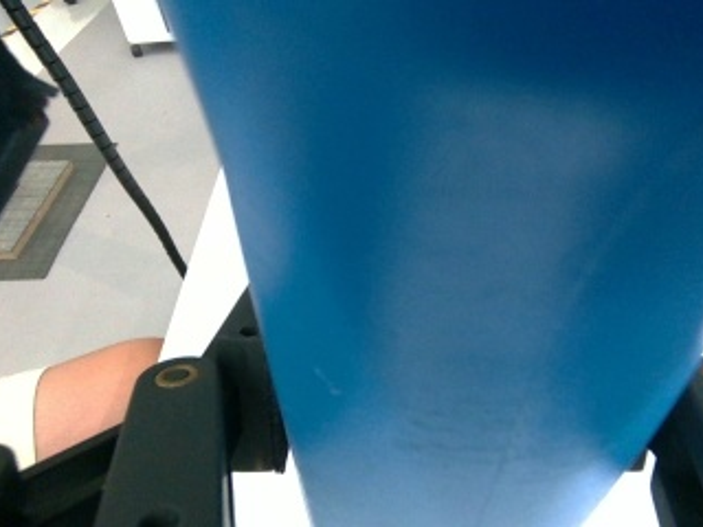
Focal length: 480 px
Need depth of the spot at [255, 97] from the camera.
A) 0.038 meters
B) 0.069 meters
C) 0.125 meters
A) 0.038 meters
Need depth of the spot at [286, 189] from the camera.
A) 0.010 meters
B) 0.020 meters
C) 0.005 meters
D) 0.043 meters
D) 0.043 meters
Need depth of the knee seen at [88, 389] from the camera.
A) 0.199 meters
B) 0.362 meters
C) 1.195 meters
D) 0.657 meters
B) 0.362 meters
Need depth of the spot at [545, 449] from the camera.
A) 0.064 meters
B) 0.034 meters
A) 0.064 meters
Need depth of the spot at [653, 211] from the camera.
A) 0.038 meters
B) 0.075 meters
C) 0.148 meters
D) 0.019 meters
A) 0.038 meters
